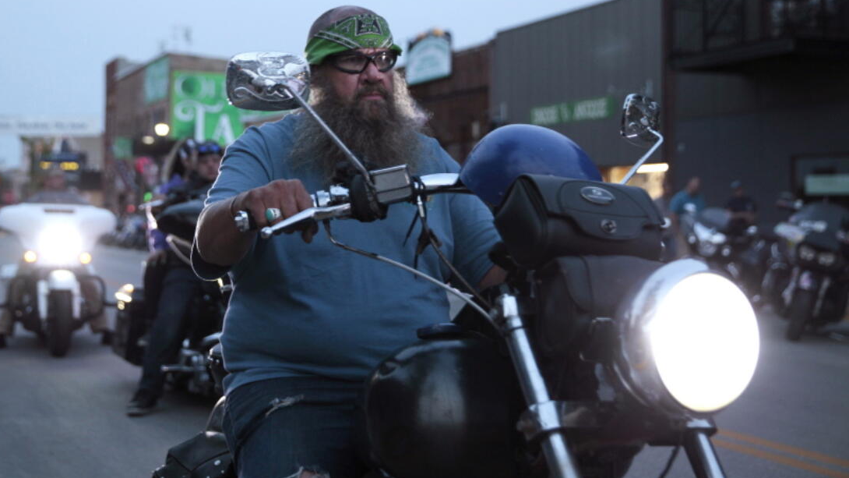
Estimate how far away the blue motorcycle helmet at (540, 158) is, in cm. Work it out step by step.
Endpoints: (461, 180), (581, 147)
Physical size ≈ 25.1 cm
Size in pixels = √((581 - 461)² + (180 - 147)²) = 124 px
Focal length ≈ 1020 px
Distance = focal length × physical size / size in pixels = 1020 × 25.1 / 124 = 206.5 cm
